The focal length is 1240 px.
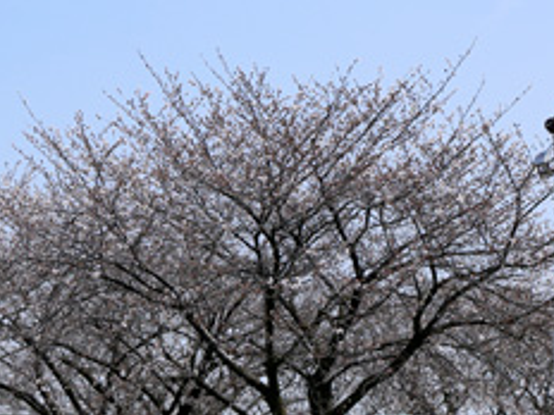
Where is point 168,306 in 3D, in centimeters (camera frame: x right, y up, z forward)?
(-141, -130, 1618)

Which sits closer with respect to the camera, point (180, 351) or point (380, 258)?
point (380, 258)

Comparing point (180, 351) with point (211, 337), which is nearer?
point (211, 337)

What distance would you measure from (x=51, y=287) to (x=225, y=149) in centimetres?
396

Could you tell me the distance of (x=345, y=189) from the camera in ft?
51.6

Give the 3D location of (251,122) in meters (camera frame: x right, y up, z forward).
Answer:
(-0.34, 1.12, 16.58)

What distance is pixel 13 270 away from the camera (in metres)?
18.6

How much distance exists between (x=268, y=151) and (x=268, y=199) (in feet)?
2.12

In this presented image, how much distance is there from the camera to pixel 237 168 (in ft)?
53.4

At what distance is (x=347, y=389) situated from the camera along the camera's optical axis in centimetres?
2090

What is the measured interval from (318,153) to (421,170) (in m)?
1.32

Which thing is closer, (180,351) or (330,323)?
(330,323)

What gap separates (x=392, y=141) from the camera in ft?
54.7

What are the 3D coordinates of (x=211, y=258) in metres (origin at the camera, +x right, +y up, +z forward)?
(-0.85, -0.67, 16.12)

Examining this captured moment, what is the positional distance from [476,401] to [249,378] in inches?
176

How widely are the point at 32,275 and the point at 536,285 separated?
721 centimetres

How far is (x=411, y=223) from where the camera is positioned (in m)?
16.2

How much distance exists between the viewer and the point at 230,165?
53.8 feet

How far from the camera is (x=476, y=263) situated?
52.9ft

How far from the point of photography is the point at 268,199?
15737 millimetres

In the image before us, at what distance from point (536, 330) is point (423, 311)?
4.71 ft
